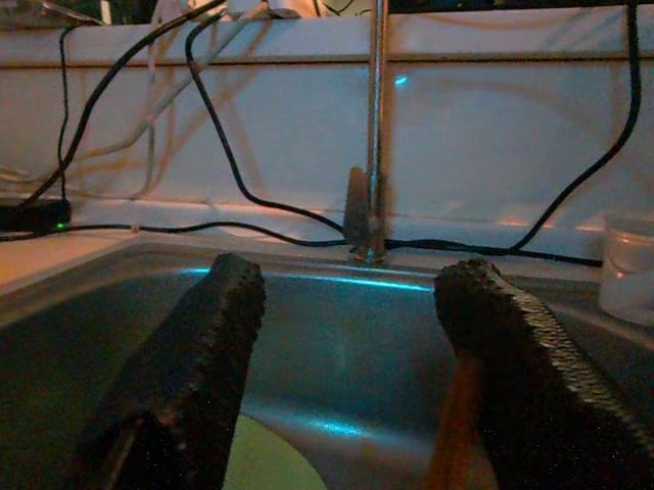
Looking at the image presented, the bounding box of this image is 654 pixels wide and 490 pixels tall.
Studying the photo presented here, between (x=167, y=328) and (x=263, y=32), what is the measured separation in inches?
15.73

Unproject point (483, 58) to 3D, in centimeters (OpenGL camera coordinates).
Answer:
(14.4, 16.3, -36.6)

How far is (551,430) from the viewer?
2.40 inches

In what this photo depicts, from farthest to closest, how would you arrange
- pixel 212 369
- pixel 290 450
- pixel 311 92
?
pixel 311 92
pixel 290 450
pixel 212 369

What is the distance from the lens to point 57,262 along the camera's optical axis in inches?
15.33

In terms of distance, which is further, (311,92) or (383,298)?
(311,92)

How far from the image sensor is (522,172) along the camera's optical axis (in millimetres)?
396

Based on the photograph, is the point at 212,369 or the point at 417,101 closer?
the point at 212,369

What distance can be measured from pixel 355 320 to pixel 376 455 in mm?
120

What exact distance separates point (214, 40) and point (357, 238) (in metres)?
0.248

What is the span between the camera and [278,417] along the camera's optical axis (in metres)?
0.391

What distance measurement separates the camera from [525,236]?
0.392m

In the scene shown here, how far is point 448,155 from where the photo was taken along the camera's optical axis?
412 millimetres

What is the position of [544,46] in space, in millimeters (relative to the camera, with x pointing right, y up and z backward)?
(188, 164, -344)

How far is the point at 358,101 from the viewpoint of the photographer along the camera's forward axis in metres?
0.415

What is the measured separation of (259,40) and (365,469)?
415 millimetres

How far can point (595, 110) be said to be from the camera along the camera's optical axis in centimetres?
36.3
